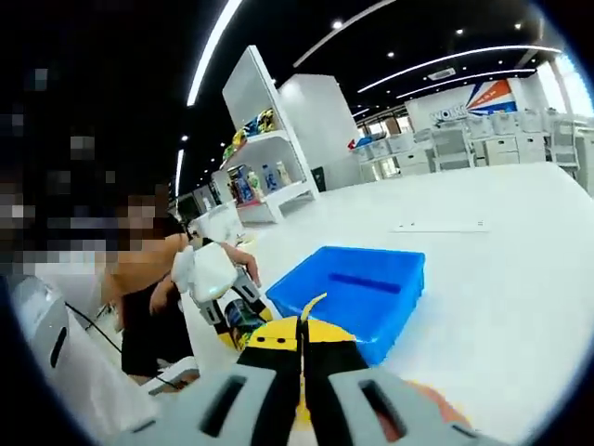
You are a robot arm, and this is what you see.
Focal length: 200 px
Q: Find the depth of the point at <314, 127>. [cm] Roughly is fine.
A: 268 cm
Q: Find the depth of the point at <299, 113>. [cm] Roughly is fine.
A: 273 cm
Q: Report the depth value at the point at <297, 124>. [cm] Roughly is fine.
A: 285 cm
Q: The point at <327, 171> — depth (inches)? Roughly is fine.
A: 85 in
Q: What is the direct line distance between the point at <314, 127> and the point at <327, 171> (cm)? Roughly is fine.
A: 99 cm
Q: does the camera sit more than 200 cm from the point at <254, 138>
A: nope
